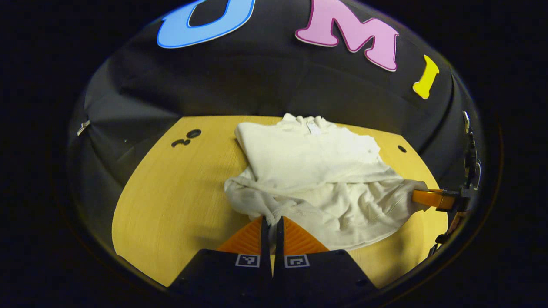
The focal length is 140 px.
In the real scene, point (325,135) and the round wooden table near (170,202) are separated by 46.0 cm, point to point.
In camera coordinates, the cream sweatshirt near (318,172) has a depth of 29.1 cm.
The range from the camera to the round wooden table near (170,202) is 21.8 cm.
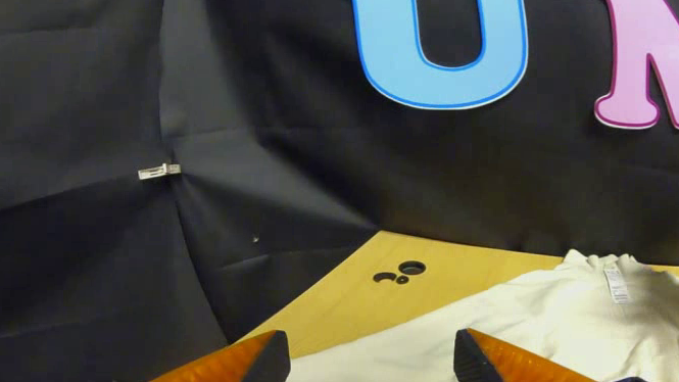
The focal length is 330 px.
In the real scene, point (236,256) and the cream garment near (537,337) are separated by 68.0 cm, point to point.
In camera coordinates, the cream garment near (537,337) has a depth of 35.0 cm.
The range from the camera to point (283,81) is 66.4 cm.
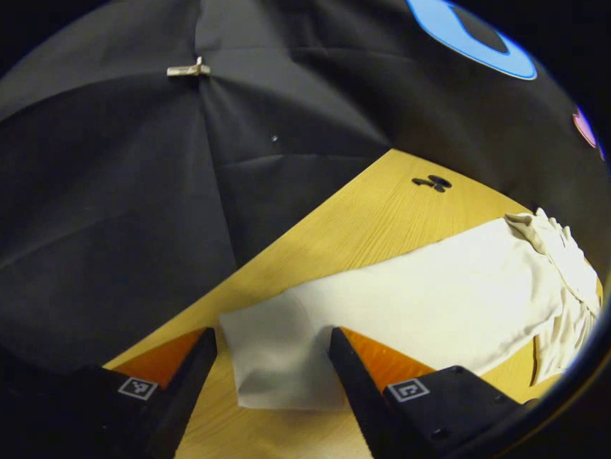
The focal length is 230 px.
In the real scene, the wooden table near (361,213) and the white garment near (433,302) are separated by 15.1 cm, point to point.
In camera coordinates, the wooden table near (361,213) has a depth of 27.9 cm.
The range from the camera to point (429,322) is 15.0 cm.
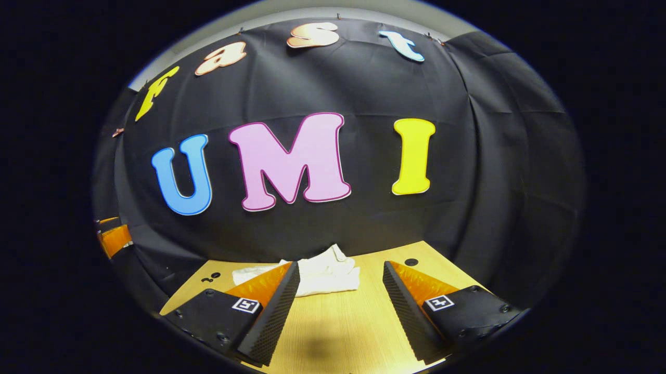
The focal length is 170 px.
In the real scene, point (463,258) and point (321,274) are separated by 70.1 cm, point to point.
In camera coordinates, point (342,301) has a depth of 42.2 cm.
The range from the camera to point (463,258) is 58.4 cm.
